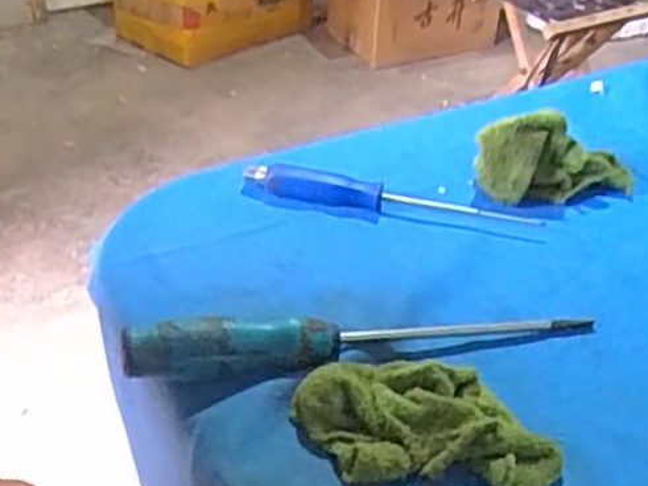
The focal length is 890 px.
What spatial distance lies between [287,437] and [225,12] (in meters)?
1.880

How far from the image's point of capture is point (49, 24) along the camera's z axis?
2.385m

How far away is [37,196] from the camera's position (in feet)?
5.624

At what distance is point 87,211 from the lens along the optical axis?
1.675 metres

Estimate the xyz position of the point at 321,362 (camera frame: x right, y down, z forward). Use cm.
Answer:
(-0.1, 6.0, 44.3)

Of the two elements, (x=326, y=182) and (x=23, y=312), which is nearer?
(x=326, y=182)

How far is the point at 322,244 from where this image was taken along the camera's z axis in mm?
543

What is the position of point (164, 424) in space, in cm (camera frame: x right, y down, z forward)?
(-8.0, 9.1, 44.4)

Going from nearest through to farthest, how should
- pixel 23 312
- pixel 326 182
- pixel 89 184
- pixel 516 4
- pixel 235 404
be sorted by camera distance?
1. pixel 235 404
2. pixel 326 182
3. pixel 23 312
4. pixel 89 184
5. pixel 516 4

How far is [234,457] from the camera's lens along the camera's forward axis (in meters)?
0.405

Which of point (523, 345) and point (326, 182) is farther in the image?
point (326, 182)

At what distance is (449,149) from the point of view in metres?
0.650

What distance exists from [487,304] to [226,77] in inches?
68.70

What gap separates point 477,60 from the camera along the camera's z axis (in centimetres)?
218.1

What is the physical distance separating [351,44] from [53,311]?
53.80 inches

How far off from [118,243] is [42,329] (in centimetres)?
97.5

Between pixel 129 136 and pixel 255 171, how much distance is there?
1395 mm

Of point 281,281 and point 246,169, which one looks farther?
point 246,169

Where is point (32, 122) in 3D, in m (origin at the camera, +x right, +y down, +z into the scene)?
(-0.635, -0.262, 1.932)

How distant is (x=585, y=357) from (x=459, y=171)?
0.193 meters

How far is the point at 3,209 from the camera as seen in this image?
168.2 cm

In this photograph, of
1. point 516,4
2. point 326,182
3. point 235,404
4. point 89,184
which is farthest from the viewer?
point 516,4

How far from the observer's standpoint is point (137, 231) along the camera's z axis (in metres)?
0.545
